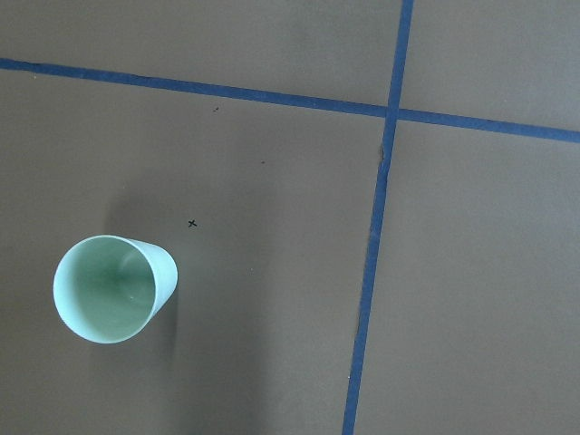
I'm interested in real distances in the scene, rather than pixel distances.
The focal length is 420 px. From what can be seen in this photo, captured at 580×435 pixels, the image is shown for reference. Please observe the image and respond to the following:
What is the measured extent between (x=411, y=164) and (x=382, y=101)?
6.3 cm

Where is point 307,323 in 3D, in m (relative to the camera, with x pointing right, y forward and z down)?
(0.015, 0.379, 0.097)

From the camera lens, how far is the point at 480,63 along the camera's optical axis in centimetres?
37.9

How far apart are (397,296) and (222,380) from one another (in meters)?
0.17

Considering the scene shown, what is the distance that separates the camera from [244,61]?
0.38 meters

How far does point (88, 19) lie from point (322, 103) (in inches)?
9.10

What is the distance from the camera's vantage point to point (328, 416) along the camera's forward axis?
37.7cm

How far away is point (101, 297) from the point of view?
352 mm

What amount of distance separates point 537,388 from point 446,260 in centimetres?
14.0

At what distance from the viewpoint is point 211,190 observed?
0.38m

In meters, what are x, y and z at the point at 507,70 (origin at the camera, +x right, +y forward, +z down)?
(0.195, 0.378, -0.132)

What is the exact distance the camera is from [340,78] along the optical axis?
0.38 meters

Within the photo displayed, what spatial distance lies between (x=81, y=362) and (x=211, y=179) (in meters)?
0.20

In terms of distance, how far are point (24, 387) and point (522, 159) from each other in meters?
0.50

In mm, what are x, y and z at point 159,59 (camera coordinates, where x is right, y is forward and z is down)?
(-121, 386, -145)

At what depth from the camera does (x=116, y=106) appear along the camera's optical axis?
1.267 feet

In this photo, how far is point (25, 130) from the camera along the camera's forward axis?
1.273 ft

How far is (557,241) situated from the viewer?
37.5cm
